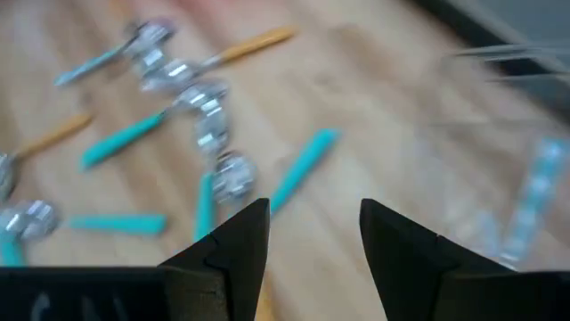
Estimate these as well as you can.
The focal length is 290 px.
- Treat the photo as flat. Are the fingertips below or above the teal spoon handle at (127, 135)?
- Below.
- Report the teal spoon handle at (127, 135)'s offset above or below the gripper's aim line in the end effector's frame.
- 1.3 inches down.
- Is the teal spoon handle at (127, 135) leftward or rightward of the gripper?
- left
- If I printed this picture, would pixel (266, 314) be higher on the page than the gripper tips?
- No.
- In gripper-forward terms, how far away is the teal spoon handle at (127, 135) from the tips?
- About 9.0 inches.
